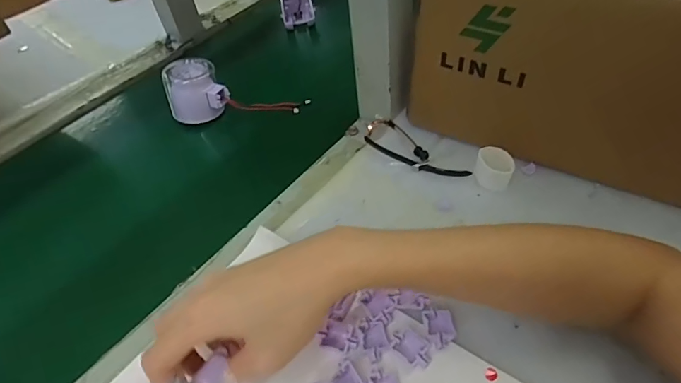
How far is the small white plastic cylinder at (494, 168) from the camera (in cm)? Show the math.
Endpoints: (494, 146), (494, 191)
Actual span: about 3.8 cm
Span in pixels = 191 - 146 = 45 px
Focal length: about 430 px
Depth = focal length * actual span / span in pixels = 430 * 3.8 / 45 = 36.3 cm
